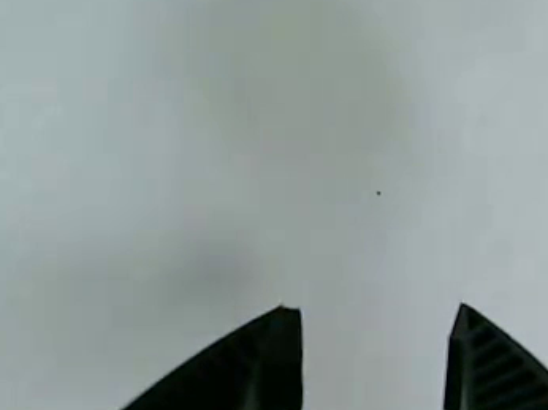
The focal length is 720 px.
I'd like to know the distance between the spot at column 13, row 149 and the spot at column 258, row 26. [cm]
7.7 centimetres.
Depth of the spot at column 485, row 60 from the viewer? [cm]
17.0 centimetres.
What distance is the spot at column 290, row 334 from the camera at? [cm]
12.4 centimetres.
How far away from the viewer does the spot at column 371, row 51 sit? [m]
0.176 metres.
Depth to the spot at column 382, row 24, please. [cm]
17.6 centimetres.
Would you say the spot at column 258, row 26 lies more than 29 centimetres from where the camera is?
No.
